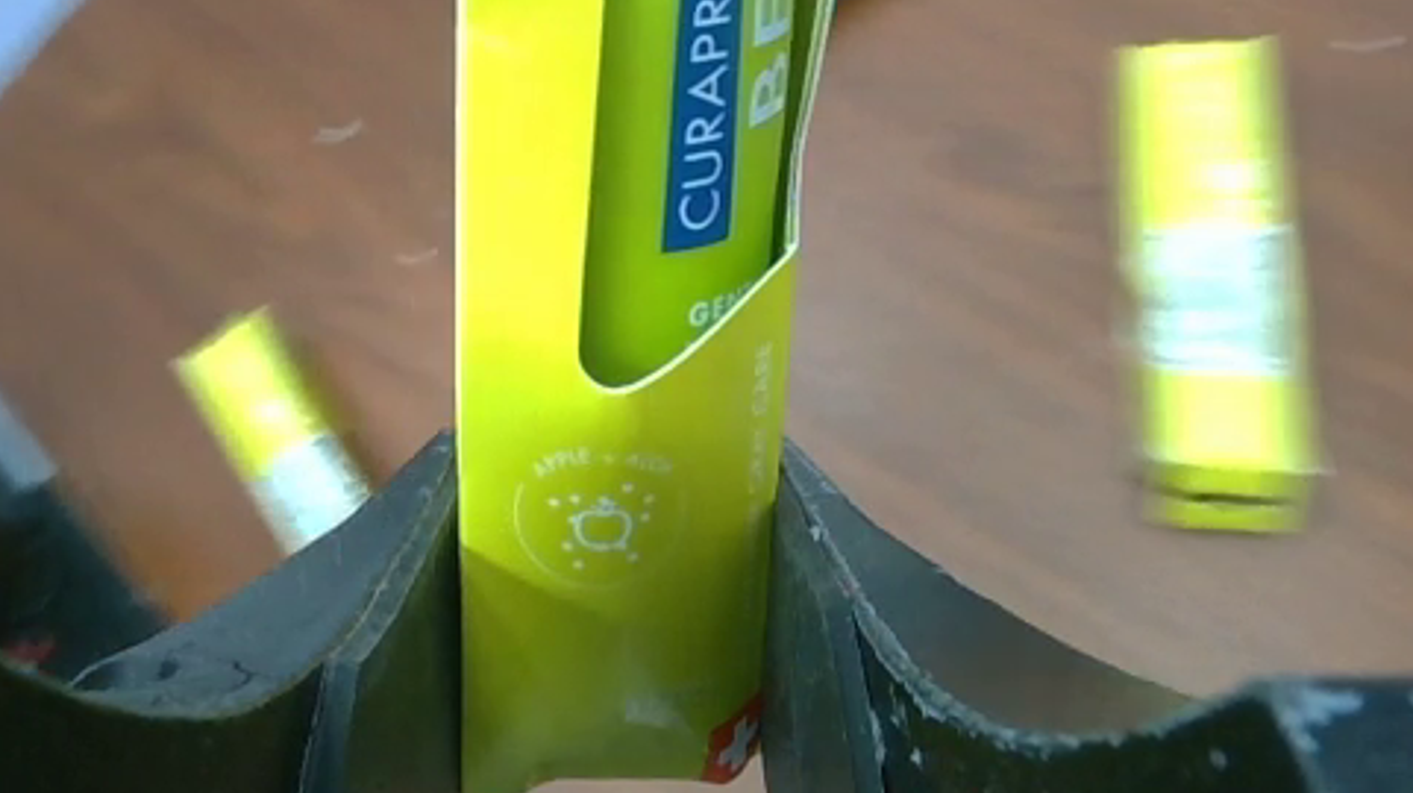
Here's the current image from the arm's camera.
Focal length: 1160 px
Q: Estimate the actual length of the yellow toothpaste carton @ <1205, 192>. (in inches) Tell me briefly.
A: The span of the yellow toothpaste carton @ <1205, 192> along its longest direction is 6.8 in.
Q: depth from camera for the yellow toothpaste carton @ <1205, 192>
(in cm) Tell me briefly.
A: Seen from the camera, the yellow toothpaste carton @ <1205, 192> lies at a depth of 40.0 cm.
